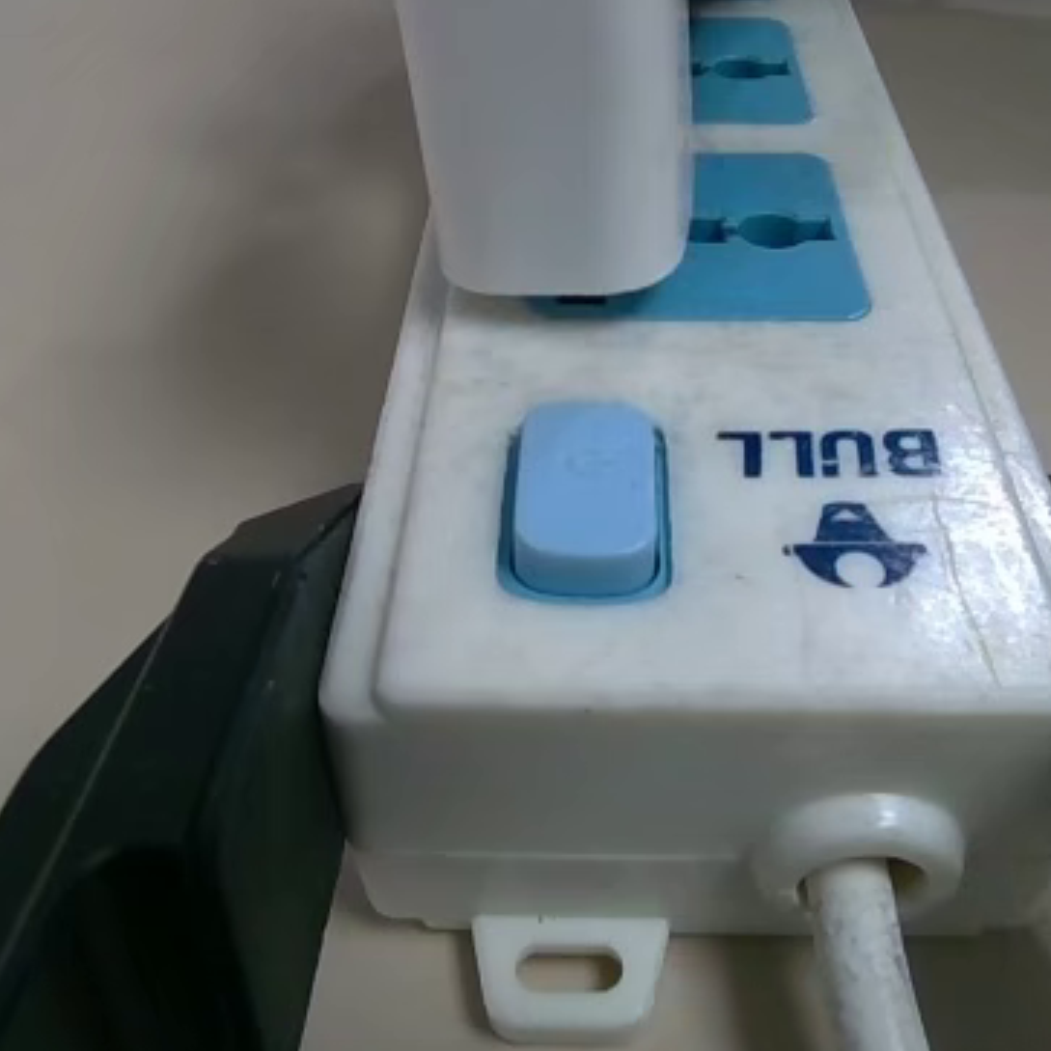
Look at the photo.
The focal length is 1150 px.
The blue switch at pixel (589, 490) measures 1.2 cm across.
